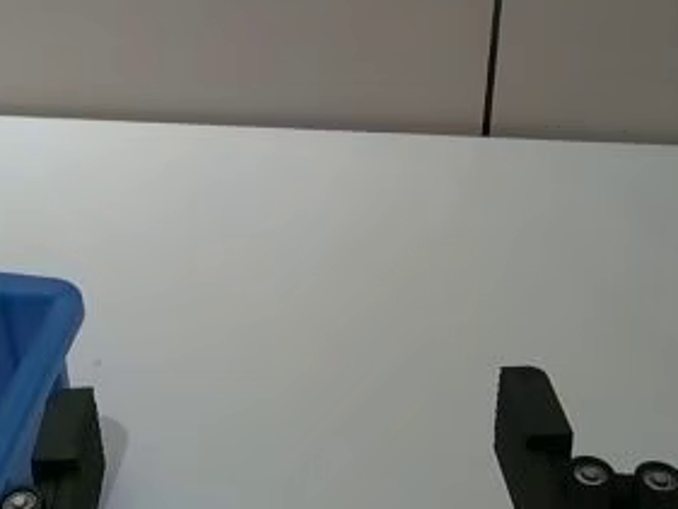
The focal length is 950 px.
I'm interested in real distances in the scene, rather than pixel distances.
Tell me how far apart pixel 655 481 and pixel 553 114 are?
0.428 meters

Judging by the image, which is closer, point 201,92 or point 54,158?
point 54,158

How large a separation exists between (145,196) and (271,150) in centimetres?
8.1

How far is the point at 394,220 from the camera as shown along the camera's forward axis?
19.23 inches

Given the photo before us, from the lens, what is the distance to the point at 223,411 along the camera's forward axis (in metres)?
0.382

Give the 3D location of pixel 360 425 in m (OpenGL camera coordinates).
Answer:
(0.008, -0.065, -0.376)

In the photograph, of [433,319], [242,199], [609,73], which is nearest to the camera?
[433,319]

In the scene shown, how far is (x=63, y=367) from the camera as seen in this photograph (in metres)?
0.311

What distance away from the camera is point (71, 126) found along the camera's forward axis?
1.843ft

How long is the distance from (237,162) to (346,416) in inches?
7.77

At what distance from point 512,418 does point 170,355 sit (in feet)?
0.841

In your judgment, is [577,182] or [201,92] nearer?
[577,182]

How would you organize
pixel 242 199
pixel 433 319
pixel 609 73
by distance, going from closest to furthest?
pixel 433 319, pixel 242 199, pixel 609 73

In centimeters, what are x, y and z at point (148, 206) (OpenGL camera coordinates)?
(-10.1, 2.6, -49.7)

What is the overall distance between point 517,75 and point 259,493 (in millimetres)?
303

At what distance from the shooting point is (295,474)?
14.04 inches

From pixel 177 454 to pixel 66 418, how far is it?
20.2 cm

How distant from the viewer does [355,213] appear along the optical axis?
0.492 metres

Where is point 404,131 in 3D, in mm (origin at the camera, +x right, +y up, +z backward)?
(39, 75, -574)

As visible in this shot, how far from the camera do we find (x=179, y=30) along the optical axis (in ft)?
1.791

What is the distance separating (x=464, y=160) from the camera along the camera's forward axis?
1.748 feet

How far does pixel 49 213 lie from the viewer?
49.0 cm
